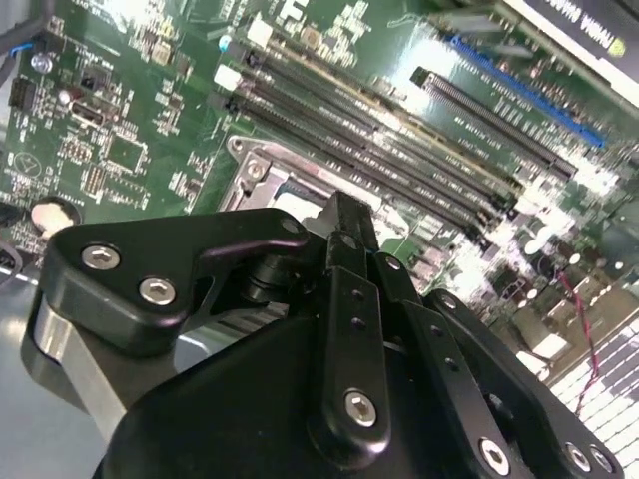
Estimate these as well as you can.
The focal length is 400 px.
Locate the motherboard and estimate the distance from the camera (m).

(151, 130), 0.186 meters

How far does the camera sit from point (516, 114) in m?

0.186

